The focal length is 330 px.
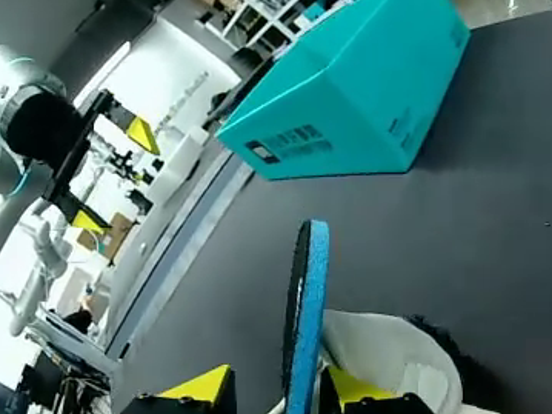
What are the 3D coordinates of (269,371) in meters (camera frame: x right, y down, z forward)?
(-0.006, 0.163, 0.293)

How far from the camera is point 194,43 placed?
172.61 inches

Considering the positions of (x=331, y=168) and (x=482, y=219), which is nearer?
(x=482, y=219)

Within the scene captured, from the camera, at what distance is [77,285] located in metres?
3.910

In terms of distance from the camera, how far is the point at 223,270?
548 mm

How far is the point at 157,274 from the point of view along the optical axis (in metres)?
1.080

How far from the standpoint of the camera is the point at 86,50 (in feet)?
12.272

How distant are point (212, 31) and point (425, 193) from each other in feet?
16.607

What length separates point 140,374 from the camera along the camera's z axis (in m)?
0.575

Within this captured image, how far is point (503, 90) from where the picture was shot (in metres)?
0.273

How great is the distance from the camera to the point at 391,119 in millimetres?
309

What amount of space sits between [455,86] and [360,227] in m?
0.224

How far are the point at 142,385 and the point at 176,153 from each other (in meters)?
1.560

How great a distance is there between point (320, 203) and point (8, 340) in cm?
559.8

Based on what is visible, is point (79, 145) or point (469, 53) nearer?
point (79, 145)

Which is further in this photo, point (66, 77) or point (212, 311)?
point (66, 77)

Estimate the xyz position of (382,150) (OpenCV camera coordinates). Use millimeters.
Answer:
(110, -62, 323)
